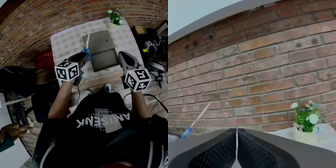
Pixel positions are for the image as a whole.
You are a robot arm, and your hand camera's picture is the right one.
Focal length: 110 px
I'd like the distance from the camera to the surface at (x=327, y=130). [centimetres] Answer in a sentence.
The surface at (x=327, y=130) has a depth from the camera of 49.6 centimetres.
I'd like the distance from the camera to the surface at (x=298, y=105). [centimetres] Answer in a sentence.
The surface at (x=298, y=105) has a depth from the camera of 56.1 centimetres.
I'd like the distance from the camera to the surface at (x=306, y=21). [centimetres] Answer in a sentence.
The surface at (x=306, y=21) has a depth from the camera of 47.6 centimetres.
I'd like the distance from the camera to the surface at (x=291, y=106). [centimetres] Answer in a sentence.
The surface at (x=291, y=106) has a depth from the camera of 50.6 centimetres.
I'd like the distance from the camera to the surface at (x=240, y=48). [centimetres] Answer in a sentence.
The surface at (x=240, y=48) has a depth from the camera of 55.6 centimetres.
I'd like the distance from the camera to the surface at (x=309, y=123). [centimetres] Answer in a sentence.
The surface at (x=309, y=123) has a depth from the camera of 42.2 centimetres.
